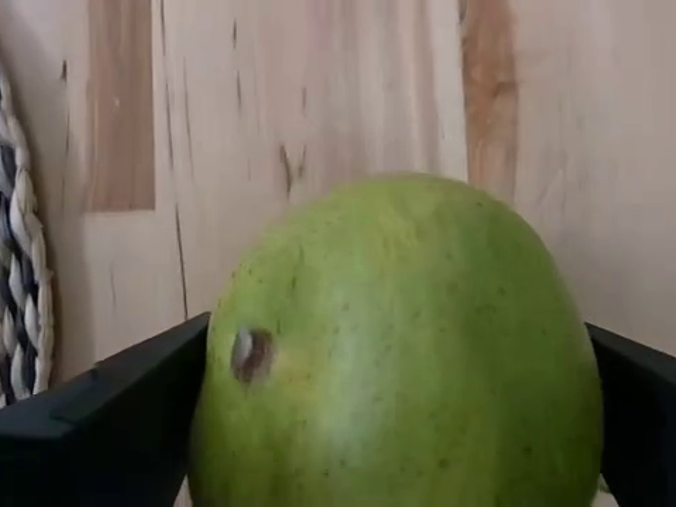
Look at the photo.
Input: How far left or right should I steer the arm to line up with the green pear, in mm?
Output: left by 5
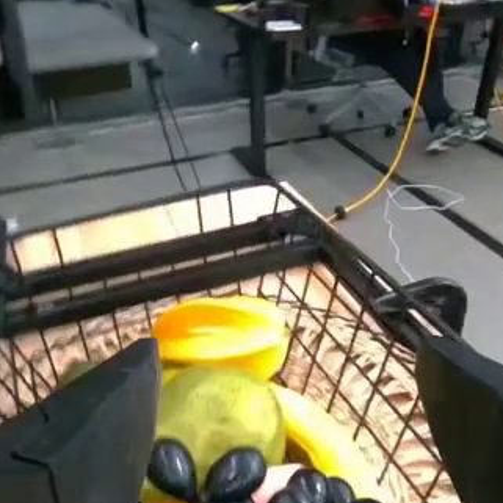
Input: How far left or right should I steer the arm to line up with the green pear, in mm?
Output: left by 29
